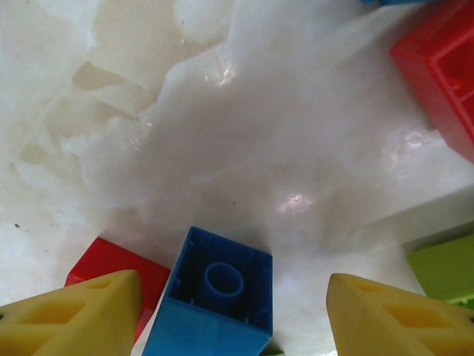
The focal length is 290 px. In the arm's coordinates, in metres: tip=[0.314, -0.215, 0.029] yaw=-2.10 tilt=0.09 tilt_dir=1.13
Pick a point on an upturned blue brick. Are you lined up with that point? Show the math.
Upturned blue brick: at (214, 300)
Spot straight below the gripper: (234, 286)
Offset right in the image ≈ -0.005 m
Offset up in the image ≈ 0.003 m
Image right, in the arm's axes = (cos(yaw), sin(yaw)) = (cos(-2.10), sin(-2.10)) = (-0.505, -0.863)
Image up, in the arm's axes = (-sin(yaw), cos(yaw)) = (0.863, -0.505)
Move = offset right * image right + offset up * image up = -0.005 * (-0.505, -0.863) + 0.003 * (0.863, -0.505) = (0.005, 0.003) m
New position = tip + move = (0.314, -0.215) + (0.005, 0.003) = (0.319, -0.212) m
Length of the move = sqrt(0.005^2 + 0.003^2) = 0.006 m
Lined up (within 0.02 m)? 0.006 < 0.02, so yes
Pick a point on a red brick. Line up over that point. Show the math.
Red brick: at (111, 259)
Spot straight below the gripper: (234, 286)
Offset right in the image ≈ -0.047 m
Offset up in the image ≈ -0.003 m
Image right, in the arm's axes = (cos(yaw), sin(yaw)) = (cos(-2.10), sin(-2.10)) = (-0.505, -0.863)
Image up, in the arm's axes = (-sin(yaw), cos(yaw)) = (0.863, -0.505)
Move = offset right * image right + offset up * image up = -0.047 * (-0.505, -0.863) + (-0.003) * (0.863, -0.505) = (0.021, 0.042) m
New position = tip + move = (0.314, -0.215) + (0.021, 0.042) = (0.335, -0.173) m
Length of the move = sqrt(0.021^2 + 0.042^2) = 0.047 m
Lined up already (within 0.02 m)? 0.047 >= 0.02, so no
